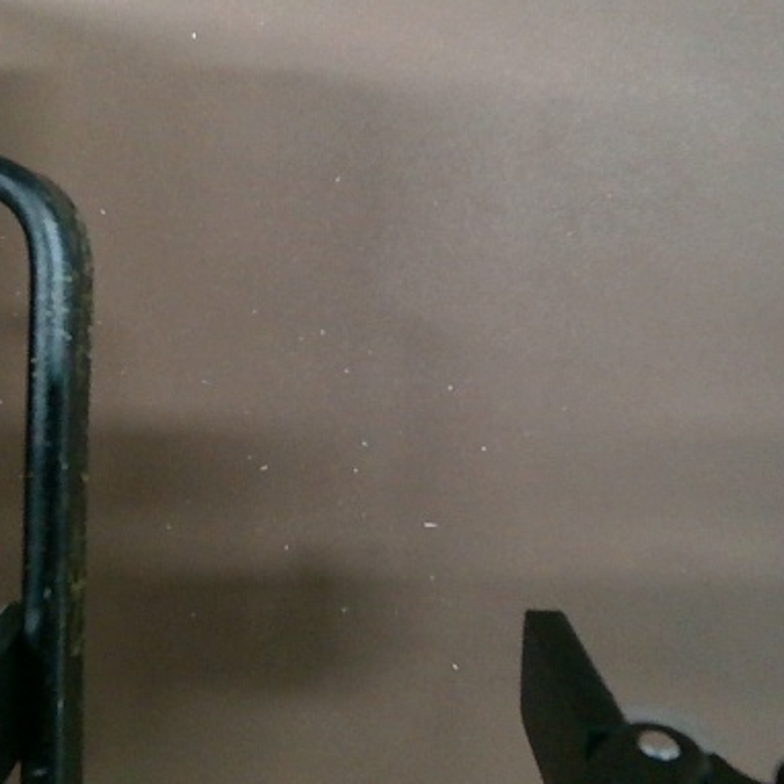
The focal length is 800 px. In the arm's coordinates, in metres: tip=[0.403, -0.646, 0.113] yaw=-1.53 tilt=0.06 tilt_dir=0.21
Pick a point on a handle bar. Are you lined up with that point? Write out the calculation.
Handle bar: at (52, 470)
Spot straight below the gripper: (315, 519)
Error right in the image ≈ -0.034 m
Error up in the image ≈ 0.045 m
Image right, in the arm's axes = (cos(yaw), sin(yaw)) = (cos(-1.53), sin(-1.53)) = (0.041, -0.999)
Image up, in the arm's axes = (-sin(yaw), cos(yaw)) = (0.999, 0.041)
Move = error right × image right + error up × image up = -0.034 × (0.041, -0.999) + 0.045 × (0.999, 0.041) = (0.044, 0.036) m
Target = tip + move = (0.403, -0.646) + (0.044, 0.036) = (0.447, -0.610) m
Distance to move = √(0.044² + 0.036²) = 0.057 m
Lined up (within 0.02 m)? 0.057 ≥ 0.02, so no
